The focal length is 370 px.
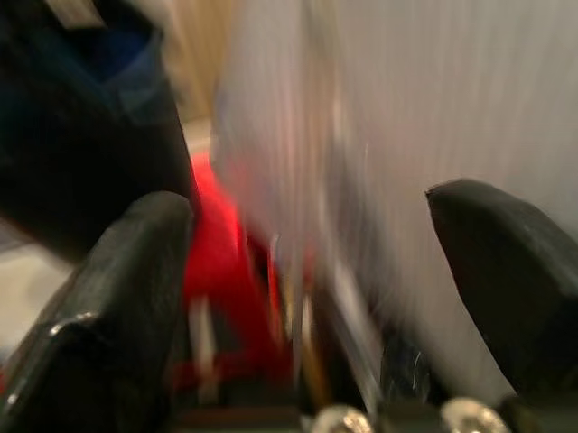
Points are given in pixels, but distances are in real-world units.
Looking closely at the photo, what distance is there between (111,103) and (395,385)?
32.3 centimetres

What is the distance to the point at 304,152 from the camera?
262 mm

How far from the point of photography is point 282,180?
299 millimetres

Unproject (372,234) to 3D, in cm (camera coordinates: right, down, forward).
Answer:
(4.9, 1.3, 21.6)

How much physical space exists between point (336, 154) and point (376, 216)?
5.0cm

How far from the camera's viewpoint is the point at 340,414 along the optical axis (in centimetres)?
6.3

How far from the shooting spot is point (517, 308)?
0.070 metres

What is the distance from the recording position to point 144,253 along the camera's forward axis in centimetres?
6.6

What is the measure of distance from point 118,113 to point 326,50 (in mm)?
215

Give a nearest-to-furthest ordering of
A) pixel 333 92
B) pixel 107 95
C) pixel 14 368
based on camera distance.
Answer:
pixel 14 368
pixel 333 92
pixel 107 95

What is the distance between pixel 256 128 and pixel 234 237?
26.9 centimetres

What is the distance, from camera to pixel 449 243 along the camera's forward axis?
93 millimetres

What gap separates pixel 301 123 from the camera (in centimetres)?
25.0

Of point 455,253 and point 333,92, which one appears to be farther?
point 333,92

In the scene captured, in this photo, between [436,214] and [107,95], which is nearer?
[436,214]

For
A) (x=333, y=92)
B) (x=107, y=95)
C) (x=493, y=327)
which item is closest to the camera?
(x=493, y=327)

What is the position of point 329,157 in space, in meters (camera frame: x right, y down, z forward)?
(0.026, -0.036, 0.240)

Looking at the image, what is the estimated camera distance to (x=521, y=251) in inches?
2.61

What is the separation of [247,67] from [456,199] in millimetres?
223

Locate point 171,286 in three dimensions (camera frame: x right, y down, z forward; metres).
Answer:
(-0.025, 0.015, 0.076)

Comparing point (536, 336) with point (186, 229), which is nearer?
point (536, 336)

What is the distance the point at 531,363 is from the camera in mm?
68
